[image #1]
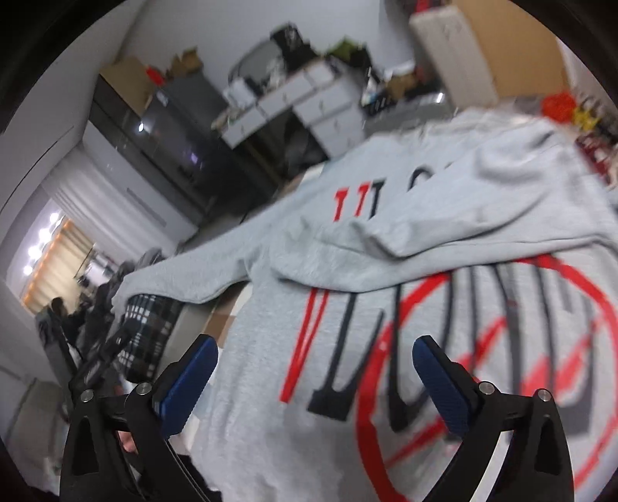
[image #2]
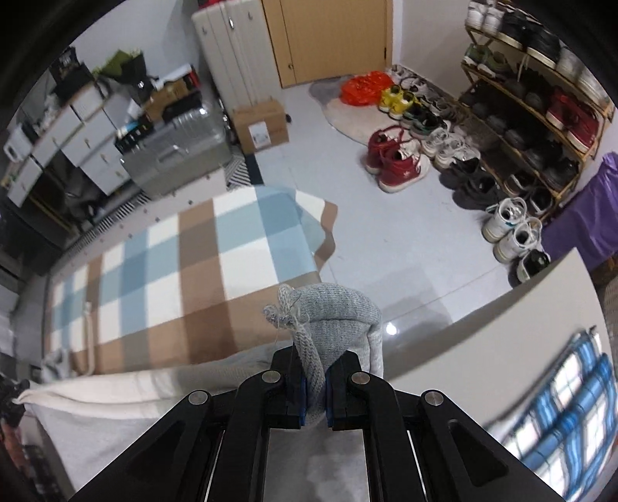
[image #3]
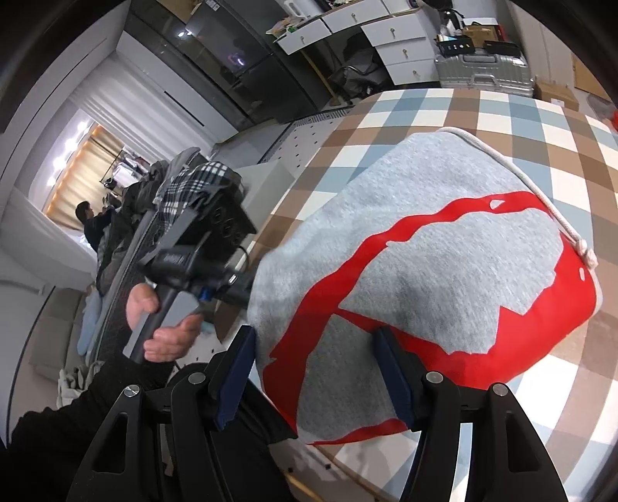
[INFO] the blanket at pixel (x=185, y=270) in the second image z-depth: 10.4 in.
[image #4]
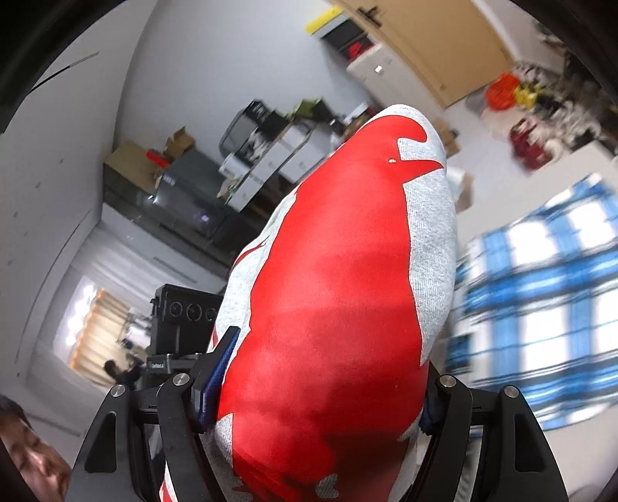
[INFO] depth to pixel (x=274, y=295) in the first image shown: 11.4 in.
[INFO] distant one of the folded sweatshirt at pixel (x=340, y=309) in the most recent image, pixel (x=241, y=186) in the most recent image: Pixel (x=241, y=186) in the most recent image.
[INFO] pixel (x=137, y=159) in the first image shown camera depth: 67.1 in.
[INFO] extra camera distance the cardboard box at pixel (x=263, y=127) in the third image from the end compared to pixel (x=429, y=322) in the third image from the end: 10.3 in.
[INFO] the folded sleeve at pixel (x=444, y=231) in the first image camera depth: 7.5 in.
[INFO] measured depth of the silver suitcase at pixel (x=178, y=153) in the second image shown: 29.3 in.
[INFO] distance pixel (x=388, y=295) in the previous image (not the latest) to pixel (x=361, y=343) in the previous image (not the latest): 1.1 in.
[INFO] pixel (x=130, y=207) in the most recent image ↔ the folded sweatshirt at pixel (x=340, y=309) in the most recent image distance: 115.3 in.
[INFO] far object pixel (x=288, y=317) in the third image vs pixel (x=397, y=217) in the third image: Pixel (x=397, y=217) in the third image.
